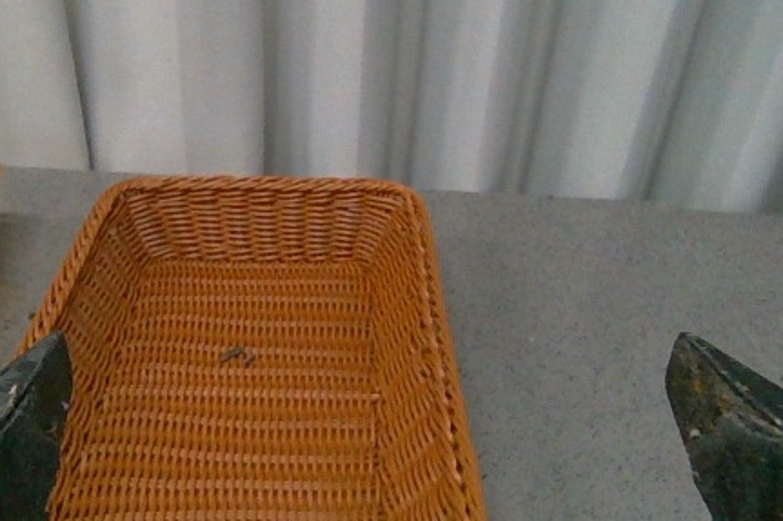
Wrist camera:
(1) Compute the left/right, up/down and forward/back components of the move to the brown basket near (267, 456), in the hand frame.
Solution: The brown basket is 0.024 m left, 0.265 m down and 0.201 m forward.
